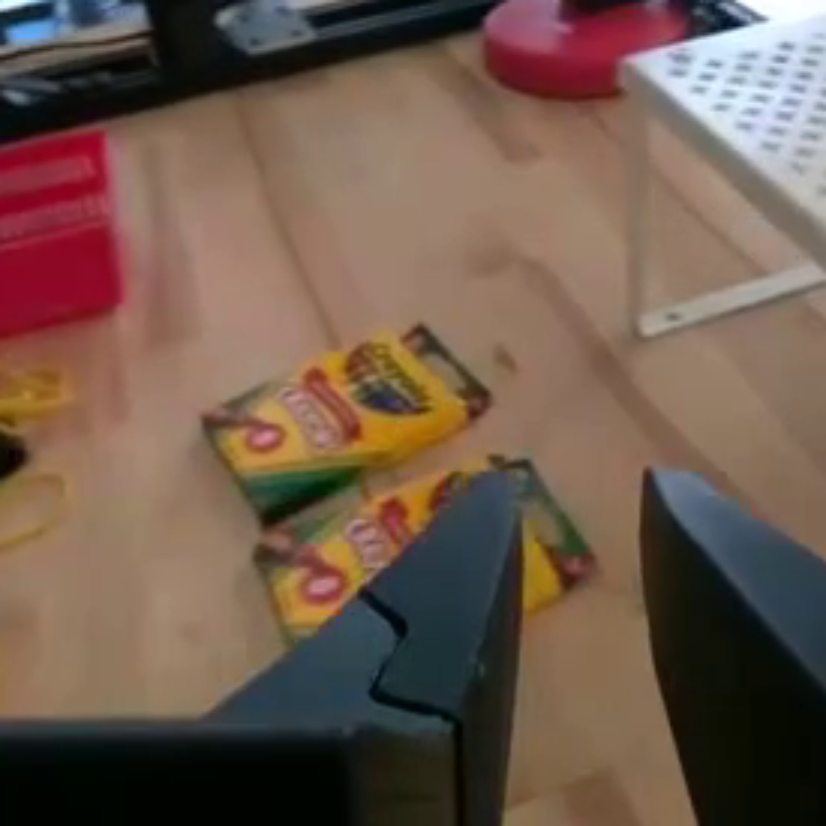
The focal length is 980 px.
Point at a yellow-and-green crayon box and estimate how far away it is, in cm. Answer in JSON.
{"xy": [379, 397], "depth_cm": 43.4}
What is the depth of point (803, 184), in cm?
30.6
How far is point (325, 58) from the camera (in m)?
0.717
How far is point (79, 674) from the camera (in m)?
0.351
